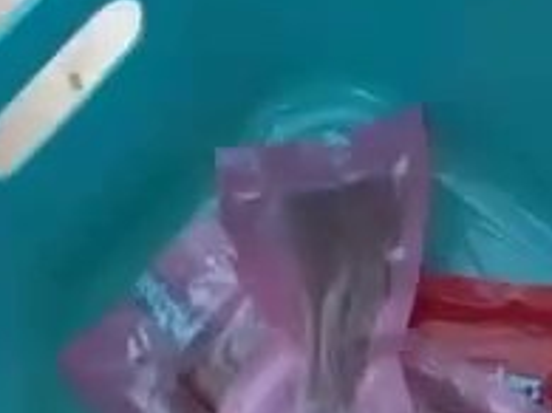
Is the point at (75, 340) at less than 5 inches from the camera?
no
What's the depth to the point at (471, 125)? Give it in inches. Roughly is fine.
The depth is 9 inches.
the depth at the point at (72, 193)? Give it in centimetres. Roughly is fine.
21 centimetres.
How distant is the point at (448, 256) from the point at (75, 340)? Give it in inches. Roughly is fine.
About 4 inches.
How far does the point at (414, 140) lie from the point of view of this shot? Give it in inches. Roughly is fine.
Close to 9 inches.
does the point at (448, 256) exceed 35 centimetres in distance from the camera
no
